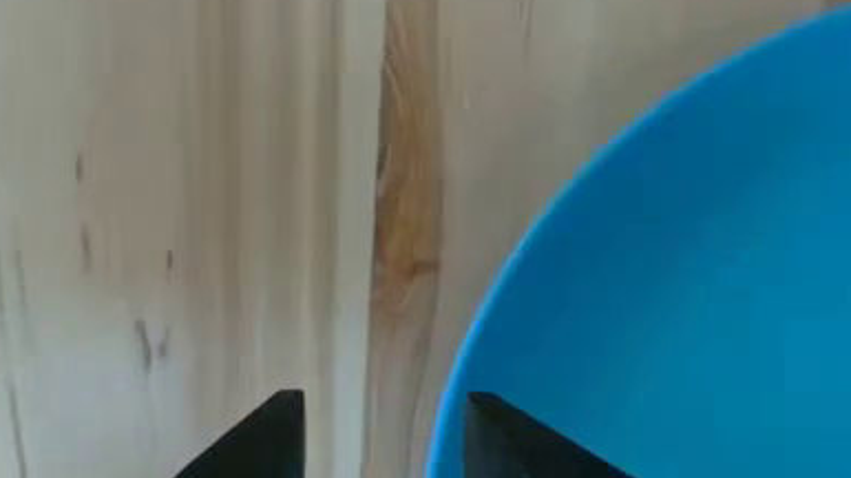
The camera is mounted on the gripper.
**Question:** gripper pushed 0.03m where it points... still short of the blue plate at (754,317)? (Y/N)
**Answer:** Y

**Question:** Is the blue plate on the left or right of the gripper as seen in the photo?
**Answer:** That's right.

